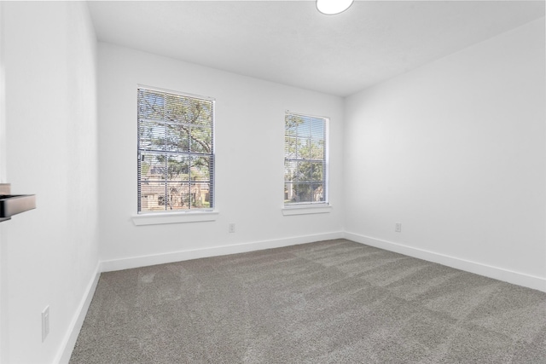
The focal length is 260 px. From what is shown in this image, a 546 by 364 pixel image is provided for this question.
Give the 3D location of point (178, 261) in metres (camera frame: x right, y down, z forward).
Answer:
(-1.18, 0.99, 3.24)

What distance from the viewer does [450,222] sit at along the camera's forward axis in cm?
313

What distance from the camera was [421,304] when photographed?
84.6 inches

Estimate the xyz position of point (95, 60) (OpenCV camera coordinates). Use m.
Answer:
(-1.85, -1.28, 2.71)

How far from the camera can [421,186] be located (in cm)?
344

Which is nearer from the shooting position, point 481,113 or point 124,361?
point 124,361

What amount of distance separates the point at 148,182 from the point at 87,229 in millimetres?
1096

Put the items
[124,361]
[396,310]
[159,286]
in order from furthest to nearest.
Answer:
[159,286], [396,310], [124,361]

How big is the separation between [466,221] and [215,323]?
2928 mm

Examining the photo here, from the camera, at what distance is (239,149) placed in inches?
145

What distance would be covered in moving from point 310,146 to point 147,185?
2595mm

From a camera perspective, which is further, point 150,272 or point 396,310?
point 150,272

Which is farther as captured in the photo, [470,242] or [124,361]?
[470,242]

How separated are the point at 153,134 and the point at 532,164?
4.05 meters

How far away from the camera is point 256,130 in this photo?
12.5 feet

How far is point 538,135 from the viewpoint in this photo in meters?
2.46

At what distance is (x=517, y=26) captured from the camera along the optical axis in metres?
2.55

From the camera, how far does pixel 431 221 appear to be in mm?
3336

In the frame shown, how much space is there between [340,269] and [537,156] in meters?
2.20

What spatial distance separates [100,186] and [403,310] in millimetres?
3216

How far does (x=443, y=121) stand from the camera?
10.5 feet

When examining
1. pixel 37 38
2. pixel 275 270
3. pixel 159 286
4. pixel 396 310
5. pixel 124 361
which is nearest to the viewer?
pixel 37 38

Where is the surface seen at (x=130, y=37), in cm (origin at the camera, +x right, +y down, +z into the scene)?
(-153, -155, 278)
